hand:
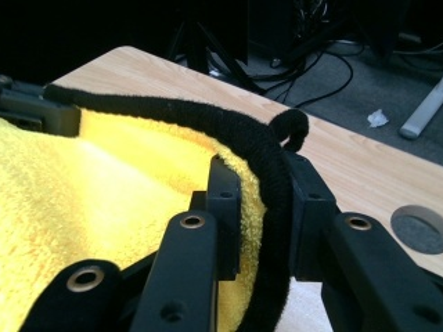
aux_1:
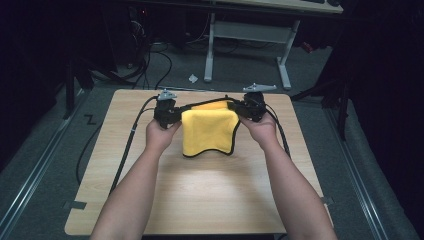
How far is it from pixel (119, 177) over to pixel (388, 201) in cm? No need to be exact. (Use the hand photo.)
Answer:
25 cm
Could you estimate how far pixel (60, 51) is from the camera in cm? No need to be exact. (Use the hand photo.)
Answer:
113 cm
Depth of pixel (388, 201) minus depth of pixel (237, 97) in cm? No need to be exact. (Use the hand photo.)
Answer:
-14 cm
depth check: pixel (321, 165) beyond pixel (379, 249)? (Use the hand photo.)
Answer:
yep
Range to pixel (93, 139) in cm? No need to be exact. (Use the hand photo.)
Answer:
18 cm
